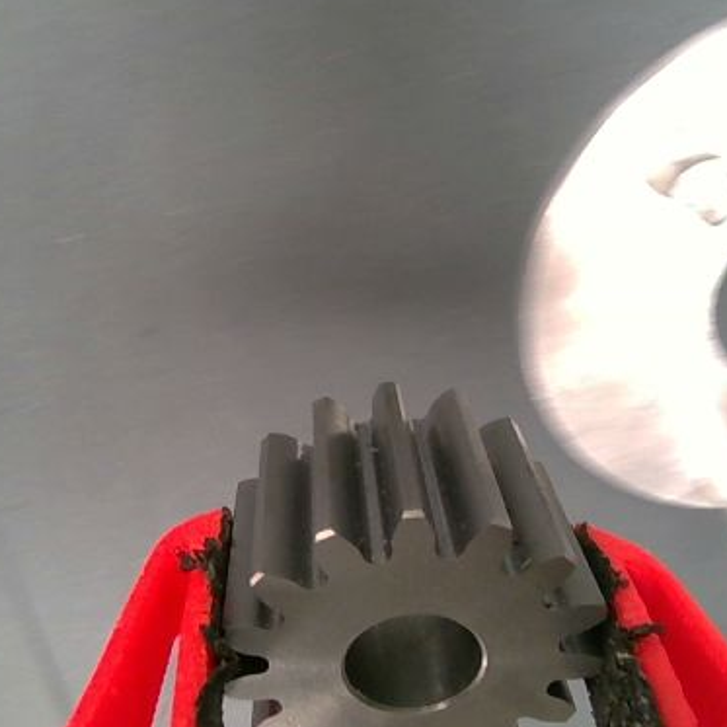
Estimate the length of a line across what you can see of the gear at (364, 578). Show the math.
Physical size ≈ 4.0 cm
Edges: (231, 565), (603, 602)
Size in the image = √((603 − 231)² + (602 − 565)²) = 374 px
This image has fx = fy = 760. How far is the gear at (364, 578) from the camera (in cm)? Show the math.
Distance from the camera = focal length × physical size ÷ size in the image = 760 × 4.0 ÷ 374 = 8.1 cm
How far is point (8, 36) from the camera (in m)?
0.15
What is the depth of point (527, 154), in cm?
17.1
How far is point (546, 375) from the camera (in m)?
0.20
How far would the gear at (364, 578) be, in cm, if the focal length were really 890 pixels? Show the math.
Distance from the camera = focal length × physical size ÷ size in the image = 890 × 4.0 ÷ 374 = 9.5 cm
